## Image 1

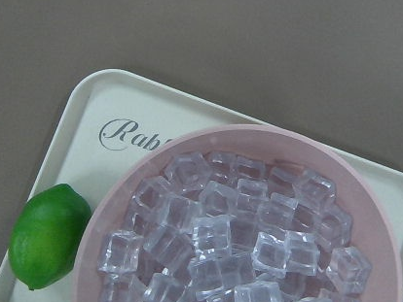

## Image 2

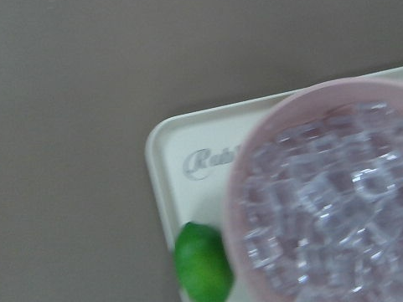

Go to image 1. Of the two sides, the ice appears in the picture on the right.
